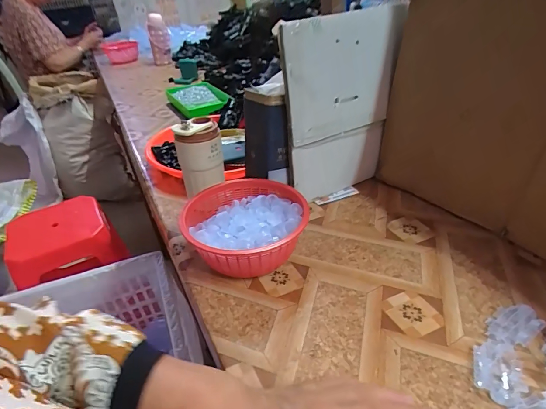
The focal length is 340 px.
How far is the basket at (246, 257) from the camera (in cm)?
51.4
